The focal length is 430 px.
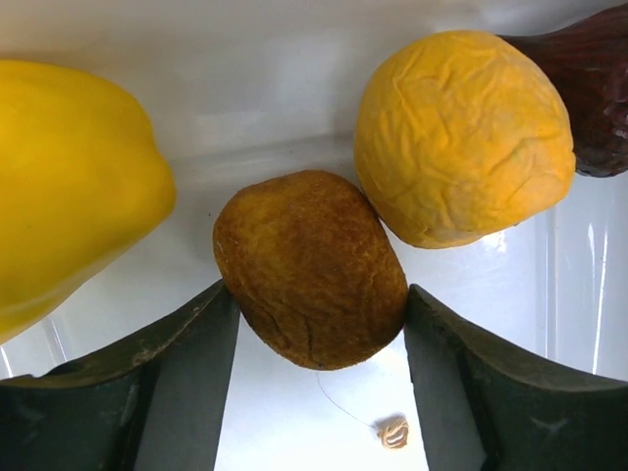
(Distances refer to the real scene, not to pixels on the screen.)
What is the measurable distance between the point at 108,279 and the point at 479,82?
142 mm

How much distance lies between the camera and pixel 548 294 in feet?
0.547

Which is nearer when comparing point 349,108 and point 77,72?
point 77,72

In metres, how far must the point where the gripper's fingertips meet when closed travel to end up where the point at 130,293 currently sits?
0.073

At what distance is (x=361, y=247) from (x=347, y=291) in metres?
0.013

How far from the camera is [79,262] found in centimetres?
10.6

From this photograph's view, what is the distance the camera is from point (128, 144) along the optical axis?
10.9cm

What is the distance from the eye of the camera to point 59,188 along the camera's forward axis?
0.100 metres

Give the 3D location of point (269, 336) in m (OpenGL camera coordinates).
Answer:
(-0.013, -0.029, -0.121)

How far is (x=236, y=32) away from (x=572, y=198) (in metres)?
0.132

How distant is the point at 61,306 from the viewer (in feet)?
0.535

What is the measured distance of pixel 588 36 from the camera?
112mm

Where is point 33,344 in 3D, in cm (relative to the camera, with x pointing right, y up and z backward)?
(-10.9, -4.3, -16.6)

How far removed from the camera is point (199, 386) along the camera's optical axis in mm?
100

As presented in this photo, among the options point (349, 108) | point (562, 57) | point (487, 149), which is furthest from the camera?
point (349, 108)

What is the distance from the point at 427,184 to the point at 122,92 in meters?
0.082

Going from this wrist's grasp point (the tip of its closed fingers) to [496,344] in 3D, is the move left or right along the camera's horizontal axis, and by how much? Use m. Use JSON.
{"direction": "right", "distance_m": 0.036}

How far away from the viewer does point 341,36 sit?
0.136 meters

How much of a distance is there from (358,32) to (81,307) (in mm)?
141

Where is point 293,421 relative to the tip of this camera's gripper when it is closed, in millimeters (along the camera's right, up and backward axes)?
(-11, -59, -31)

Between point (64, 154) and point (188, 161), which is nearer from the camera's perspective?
point (64, 154)

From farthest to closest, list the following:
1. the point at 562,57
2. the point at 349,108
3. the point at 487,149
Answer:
the point at 349,108 > the point at 562,57 > the point at 487,149

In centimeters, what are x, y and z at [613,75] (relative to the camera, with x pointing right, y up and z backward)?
(7.8, 4.2, -10.7)

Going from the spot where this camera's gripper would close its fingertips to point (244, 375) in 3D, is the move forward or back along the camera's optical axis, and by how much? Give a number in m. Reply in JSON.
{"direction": "forward", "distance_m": 0.024}

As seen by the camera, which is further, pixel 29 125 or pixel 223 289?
pixel 223 289

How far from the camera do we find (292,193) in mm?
121
